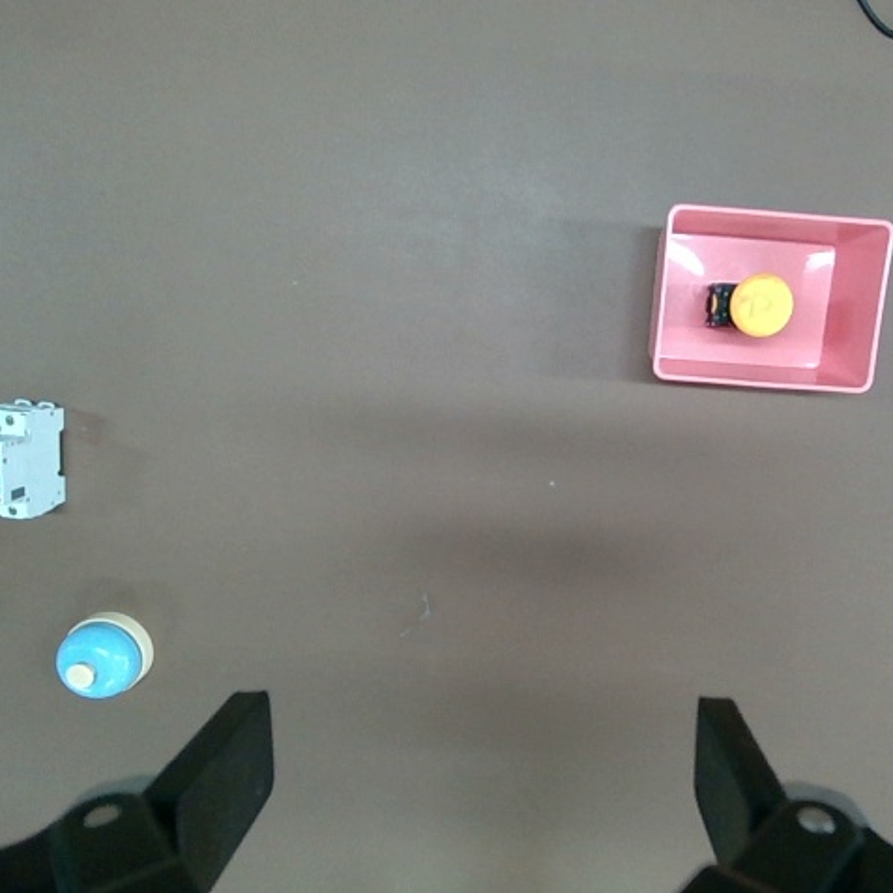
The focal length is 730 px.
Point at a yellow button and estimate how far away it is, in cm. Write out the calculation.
Pixel: (761, 307)
Opposite edges: (761, 274), (761, 336)
Size in the image = 336 − 274 = 62 px
True size ≈ 3.8 cm
Depth = focal length × true size / size in the image = 730 × 3.8 / 62 = 44.7 cm
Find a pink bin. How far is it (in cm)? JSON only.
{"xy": [835, 261], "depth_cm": 51.8}
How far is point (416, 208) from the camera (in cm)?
51.0
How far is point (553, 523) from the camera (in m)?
0.557
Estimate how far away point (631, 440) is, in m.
0.545
